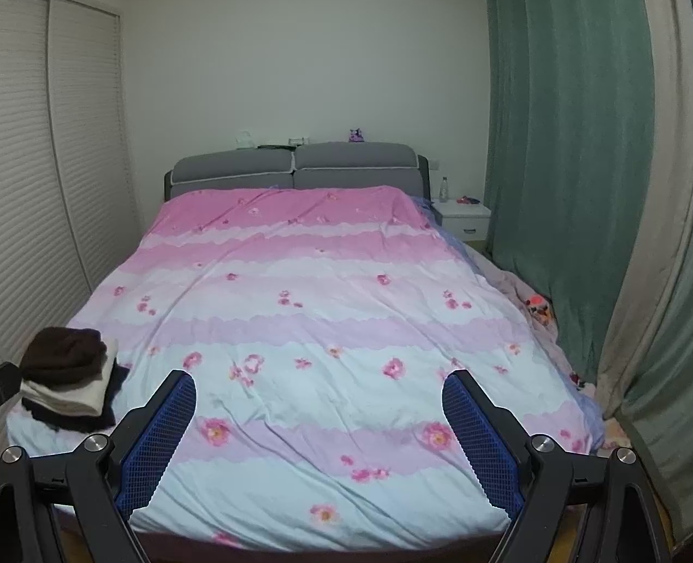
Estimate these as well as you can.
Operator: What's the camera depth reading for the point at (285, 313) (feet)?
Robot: 3.5
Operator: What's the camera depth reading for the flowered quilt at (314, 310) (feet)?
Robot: 3.5
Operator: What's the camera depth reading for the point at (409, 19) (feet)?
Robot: 6.3
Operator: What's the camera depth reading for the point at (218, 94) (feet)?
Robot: 6.8
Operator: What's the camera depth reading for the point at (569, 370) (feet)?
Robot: 4.8
